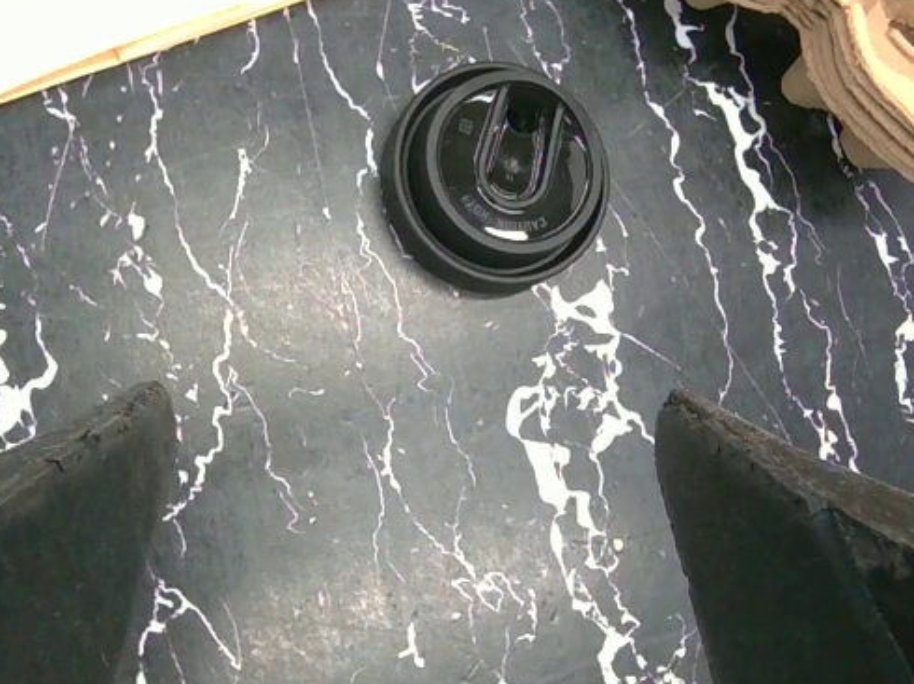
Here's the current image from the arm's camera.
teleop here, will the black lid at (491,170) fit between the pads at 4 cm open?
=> No
